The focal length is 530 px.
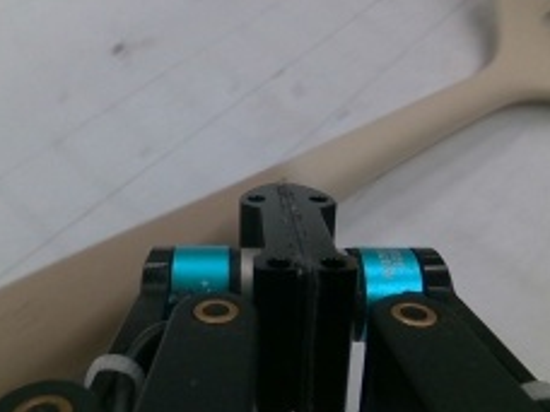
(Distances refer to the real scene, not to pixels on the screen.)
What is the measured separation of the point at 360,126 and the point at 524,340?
2.85 inches

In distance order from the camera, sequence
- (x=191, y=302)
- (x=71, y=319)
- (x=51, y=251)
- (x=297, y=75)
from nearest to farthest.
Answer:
(x=191, y=302) < (x=71, y=319) < (x=51, y=251) < (x=297, y=75)

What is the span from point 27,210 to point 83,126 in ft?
0.102

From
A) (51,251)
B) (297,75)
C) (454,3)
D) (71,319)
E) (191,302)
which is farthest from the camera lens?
(454,3)

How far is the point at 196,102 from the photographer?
6.25 inches

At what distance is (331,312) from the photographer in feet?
0.241

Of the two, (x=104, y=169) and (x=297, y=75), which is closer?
(x=104, y=169)

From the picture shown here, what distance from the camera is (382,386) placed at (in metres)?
0.066

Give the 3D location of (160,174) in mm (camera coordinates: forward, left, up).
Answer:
(141, 31, 9)

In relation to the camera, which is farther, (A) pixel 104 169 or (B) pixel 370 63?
(B) pixel 370 63

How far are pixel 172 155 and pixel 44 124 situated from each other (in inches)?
1.48

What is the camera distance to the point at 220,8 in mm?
188

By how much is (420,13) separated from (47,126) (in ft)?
0.485

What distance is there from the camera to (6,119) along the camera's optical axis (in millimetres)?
141

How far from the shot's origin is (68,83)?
0.153m

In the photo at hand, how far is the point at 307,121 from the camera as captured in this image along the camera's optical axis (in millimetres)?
163

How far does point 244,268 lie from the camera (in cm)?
7.9

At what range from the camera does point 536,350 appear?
0.133 metres

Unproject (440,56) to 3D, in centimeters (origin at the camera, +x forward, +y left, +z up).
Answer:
(19.5, -5.9, 5.4)

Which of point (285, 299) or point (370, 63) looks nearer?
point (285, 299)

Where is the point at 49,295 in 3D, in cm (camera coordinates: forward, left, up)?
(9.4, 4.2, -1.7)

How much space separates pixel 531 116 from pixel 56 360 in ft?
0.549

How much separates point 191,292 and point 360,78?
0.406 ft
